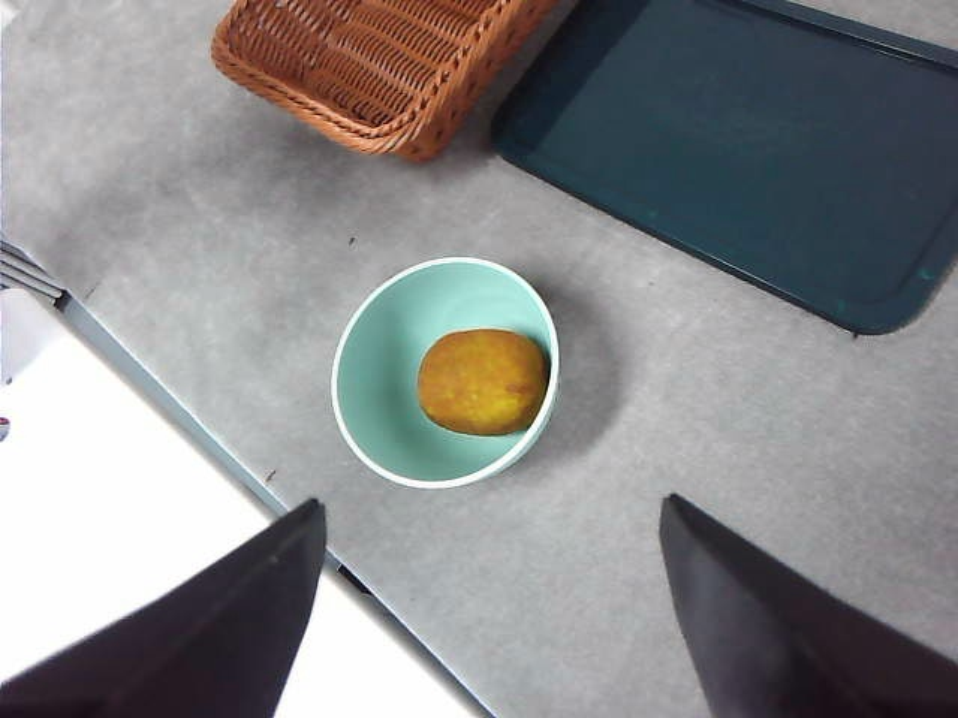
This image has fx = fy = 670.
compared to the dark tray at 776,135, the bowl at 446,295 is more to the left in this shot.
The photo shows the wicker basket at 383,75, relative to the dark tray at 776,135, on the left.
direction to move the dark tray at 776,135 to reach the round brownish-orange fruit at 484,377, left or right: left
